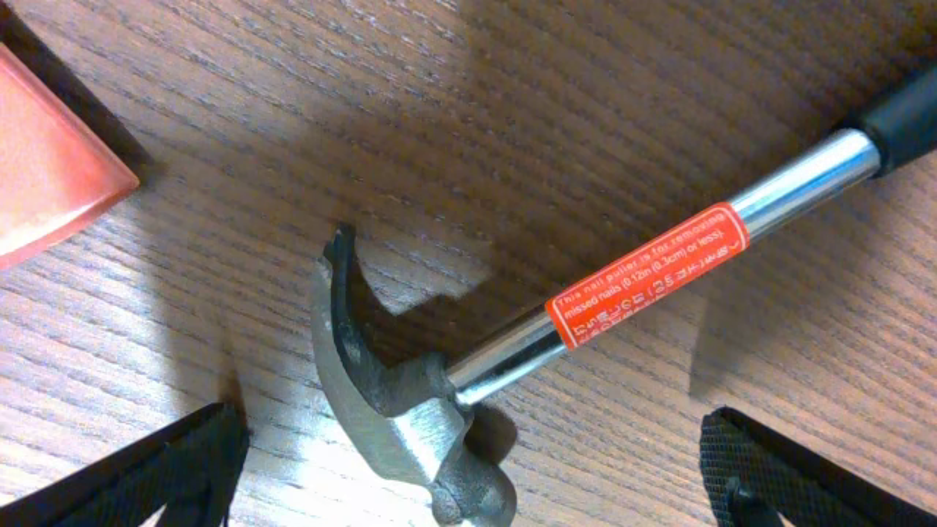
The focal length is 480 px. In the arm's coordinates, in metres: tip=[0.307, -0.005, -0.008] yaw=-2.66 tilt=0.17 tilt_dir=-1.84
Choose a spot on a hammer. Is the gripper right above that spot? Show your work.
Hammer: pixel (401, 404)
Spot straight below the gripper: (467, 432)
Gap right in the picture: about -0.011 m
Gap up in the picture: about 0.013 m
Picture right, in the arm's axes = (cos(yaw), sin(yaw)) = (cos(-2.66), sin(-2.66)) = (-0.886, -0.463)
Picture up, in the arm's axes = (-sin(yaw), cos(yaw)) = (0.463, -0.886)
Move = gap right * picture right + gap up * picture up = -0.011 * (-0.886, -0.463) + 0.013 * (0.463, -0.886) = (0.016, -0.006) m
Goal = tip + move = (0.307, -0.005) + (0.016, -0.006) = (0.323, -0.011) m
Length of the move = sqrt(0.016^2 + (-0.006)^2) = 0.017 m
Lined up (within 0.02 m)? 0.017 < 0.02, so yes
